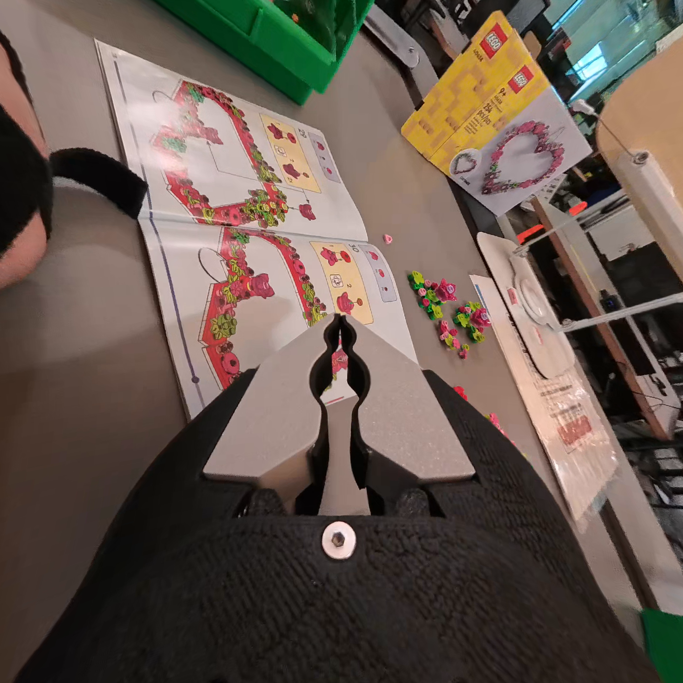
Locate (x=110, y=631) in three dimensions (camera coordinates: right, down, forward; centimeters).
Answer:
(-3.3, 4.1, 4.1)

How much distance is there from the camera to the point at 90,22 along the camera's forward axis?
0.178m

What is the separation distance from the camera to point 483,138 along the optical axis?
38.8cm

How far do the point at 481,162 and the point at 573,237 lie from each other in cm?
159.4

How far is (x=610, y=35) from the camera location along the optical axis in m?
4.350

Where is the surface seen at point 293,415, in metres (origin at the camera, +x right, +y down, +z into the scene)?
(-0.013, 0.020, 0.079)

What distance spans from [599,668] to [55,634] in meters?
0.077

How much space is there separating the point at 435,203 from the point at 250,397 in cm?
38.6

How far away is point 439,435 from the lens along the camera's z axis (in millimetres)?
74

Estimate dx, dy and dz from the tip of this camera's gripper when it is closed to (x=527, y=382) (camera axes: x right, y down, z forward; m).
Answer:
(0.221, 0.063, 0.186)

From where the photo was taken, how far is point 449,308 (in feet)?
0.983

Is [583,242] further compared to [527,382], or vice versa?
[583,242]

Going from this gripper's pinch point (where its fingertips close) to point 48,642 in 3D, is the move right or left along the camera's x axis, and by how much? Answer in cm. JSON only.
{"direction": "left", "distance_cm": 4.3}

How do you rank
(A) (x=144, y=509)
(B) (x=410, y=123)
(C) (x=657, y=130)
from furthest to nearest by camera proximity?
(B) (x=410, y=123) > (C) (x=657, y=130) > (A) (x=144, y=509)

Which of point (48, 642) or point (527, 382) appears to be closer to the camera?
point (48, 642)

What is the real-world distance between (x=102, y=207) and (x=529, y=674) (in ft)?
0.686

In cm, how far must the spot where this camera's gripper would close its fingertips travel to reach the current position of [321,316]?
4.0

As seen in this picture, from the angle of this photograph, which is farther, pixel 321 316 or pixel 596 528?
pixel 596 528

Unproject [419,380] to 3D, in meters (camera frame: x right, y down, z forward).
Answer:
(0.025, 0.013, 0.091)

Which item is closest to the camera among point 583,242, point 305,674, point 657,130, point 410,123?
point 305,674

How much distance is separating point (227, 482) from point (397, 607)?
41 mm

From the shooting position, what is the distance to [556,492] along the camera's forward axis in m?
0.289

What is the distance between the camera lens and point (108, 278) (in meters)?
0.132

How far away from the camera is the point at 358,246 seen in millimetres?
237

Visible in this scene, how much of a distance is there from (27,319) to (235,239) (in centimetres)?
10.0

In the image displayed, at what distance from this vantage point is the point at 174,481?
64mm

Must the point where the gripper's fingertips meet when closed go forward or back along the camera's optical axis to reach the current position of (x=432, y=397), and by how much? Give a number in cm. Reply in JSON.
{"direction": "back", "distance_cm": 6.8}
